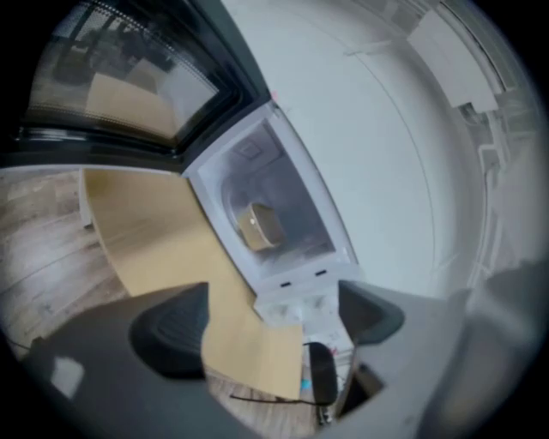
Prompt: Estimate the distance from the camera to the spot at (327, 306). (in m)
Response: Around 0.205 m

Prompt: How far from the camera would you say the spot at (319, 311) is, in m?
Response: Around 0.218 m

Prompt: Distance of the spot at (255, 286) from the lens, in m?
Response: Around 0.268 m

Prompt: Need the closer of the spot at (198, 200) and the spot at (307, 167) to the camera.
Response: The spot at (307, 167)

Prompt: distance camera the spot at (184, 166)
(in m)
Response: Around 0.219 m

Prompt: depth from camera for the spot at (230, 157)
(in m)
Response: Around 0.275 m

